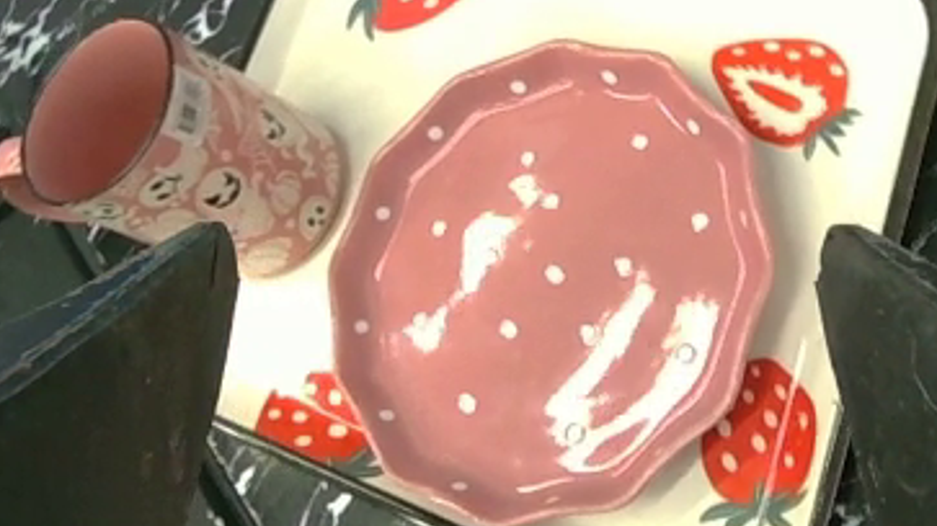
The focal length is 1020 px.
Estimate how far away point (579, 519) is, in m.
0.373
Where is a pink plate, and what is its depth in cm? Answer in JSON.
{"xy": [553, 266], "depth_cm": 41.2}
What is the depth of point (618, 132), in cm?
42.2
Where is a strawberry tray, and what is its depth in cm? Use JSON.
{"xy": [816, 42], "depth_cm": 40.6}
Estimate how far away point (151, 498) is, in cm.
11.6
